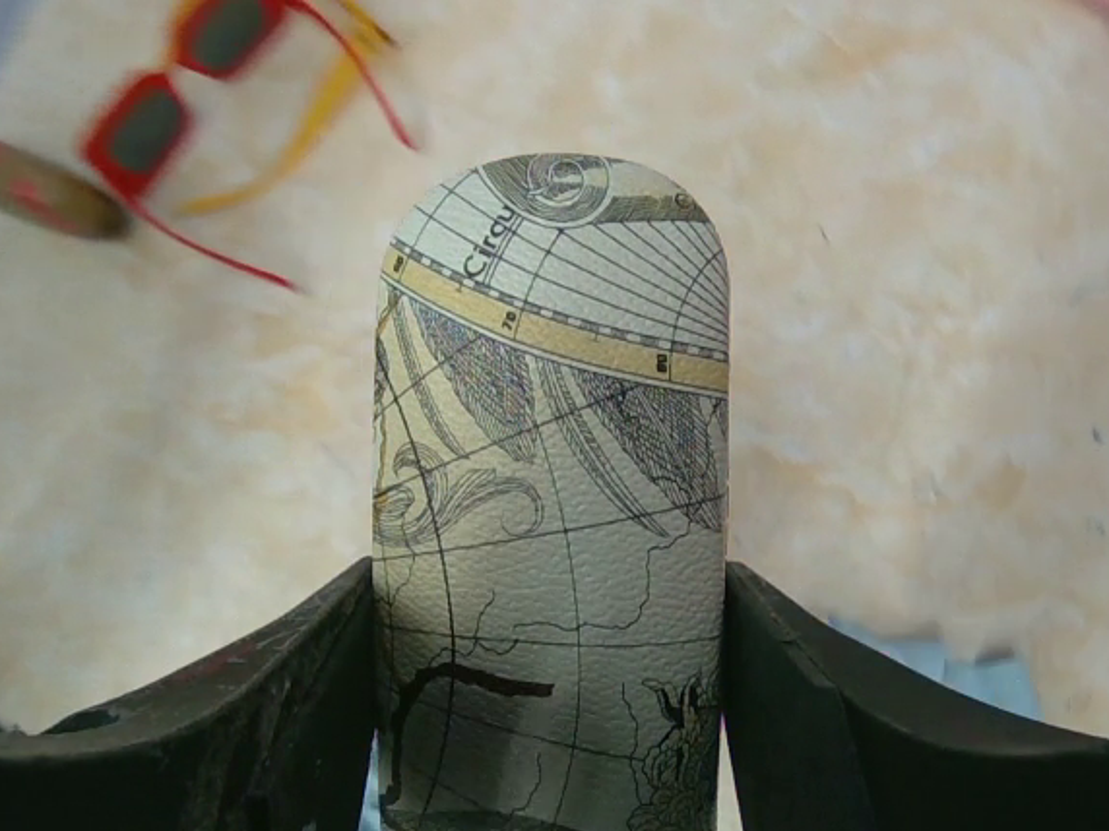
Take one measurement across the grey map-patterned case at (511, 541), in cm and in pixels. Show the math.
Physical span ~ 5.6 cm
Endpoints: (373, 541), (726, 541)
Span in the image = 726 - 373 = 353 px
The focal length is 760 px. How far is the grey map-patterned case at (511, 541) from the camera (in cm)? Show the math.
Depth = focal length * physical span / span in the image = 760 * 5.6 / 353 = 12.1 cm
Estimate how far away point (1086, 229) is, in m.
0.30
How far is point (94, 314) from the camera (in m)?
0.44
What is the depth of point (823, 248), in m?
0.33
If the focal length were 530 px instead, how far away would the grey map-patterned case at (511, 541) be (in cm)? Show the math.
Depth = focal length * physical span / span in the image = 530 * 5.6 / 353 = 8.4 cm
